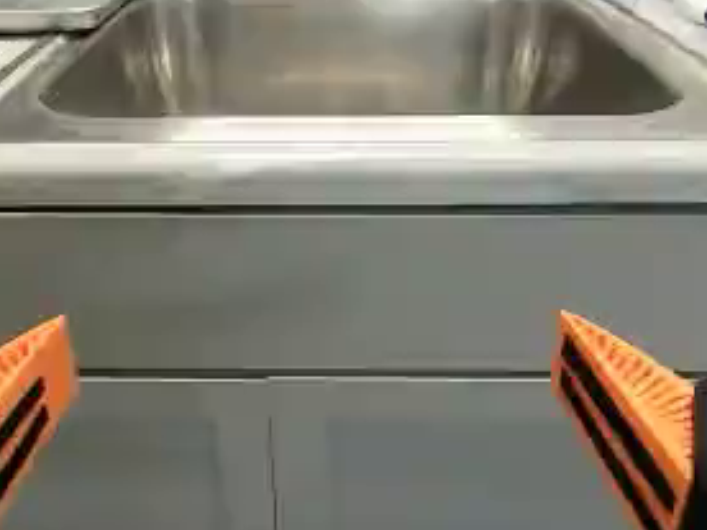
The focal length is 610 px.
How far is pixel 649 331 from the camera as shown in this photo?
488 mm

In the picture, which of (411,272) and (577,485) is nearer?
(411,272)

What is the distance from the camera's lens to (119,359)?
1.606ft

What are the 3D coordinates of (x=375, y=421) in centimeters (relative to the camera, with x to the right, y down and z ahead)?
(1.6, 13.0, 53.2)

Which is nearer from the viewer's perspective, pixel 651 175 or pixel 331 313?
pixel 651 175

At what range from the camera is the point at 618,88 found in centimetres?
59.0

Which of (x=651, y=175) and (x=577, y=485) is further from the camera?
(x=577, y=485)

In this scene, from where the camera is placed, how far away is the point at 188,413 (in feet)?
1.72

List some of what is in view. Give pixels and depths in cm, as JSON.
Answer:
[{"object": "sink", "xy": [349, 129], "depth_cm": 43.0}]

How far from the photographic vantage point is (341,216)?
0.42m

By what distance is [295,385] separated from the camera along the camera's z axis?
1.670 ft

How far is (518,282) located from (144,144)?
0.28m

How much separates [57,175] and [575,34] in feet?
1.90

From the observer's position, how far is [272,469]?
1.855 feet

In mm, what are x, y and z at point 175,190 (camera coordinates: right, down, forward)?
(-122, -50, 408)

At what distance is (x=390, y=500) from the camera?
59.2cm

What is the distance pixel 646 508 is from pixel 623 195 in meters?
0.32

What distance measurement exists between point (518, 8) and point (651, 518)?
75.1 centimetres
